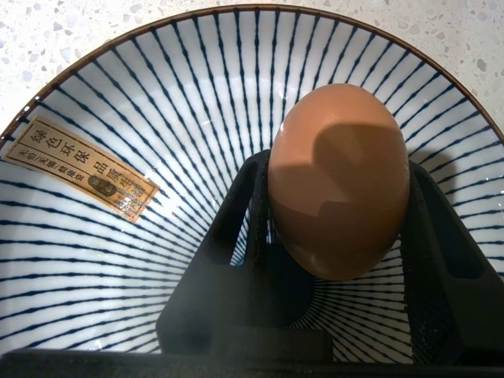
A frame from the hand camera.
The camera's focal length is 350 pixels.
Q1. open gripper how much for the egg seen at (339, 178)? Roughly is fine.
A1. 40 mm

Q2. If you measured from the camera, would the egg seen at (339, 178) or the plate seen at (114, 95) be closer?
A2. the egg

